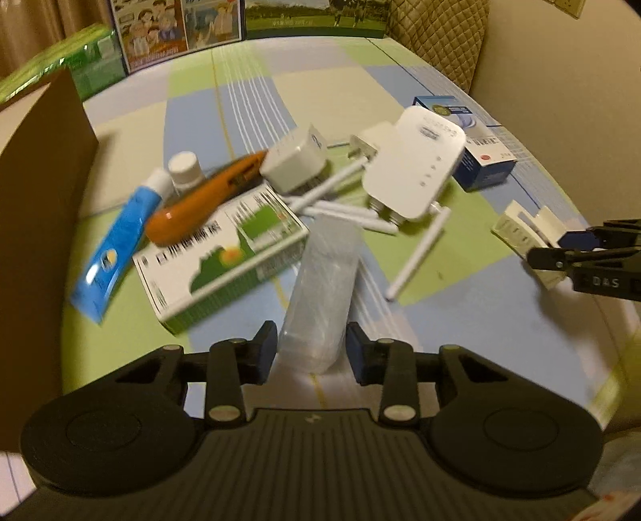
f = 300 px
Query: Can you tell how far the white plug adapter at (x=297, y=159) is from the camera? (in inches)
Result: 8.5 inches
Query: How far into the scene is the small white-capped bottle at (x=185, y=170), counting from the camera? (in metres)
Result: 0.204 metres
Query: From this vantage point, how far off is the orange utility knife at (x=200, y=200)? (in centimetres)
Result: 18.8 centimetres
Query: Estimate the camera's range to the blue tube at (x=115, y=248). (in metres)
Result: 0.201 metres
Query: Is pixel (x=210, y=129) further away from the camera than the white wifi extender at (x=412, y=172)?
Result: Yes
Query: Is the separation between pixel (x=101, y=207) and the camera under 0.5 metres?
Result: Yes
